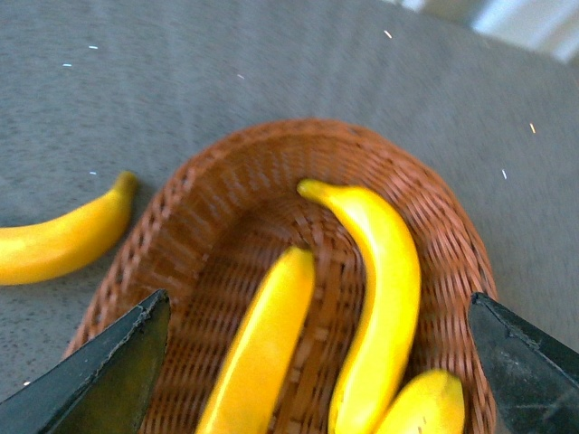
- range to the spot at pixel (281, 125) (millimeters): 266
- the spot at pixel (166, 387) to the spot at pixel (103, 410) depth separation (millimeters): 168
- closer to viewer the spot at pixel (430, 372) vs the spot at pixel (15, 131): spot at pixel (430, 372)
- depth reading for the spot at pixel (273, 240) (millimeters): 292
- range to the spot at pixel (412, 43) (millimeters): 450
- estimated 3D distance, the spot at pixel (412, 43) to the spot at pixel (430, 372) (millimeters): 388
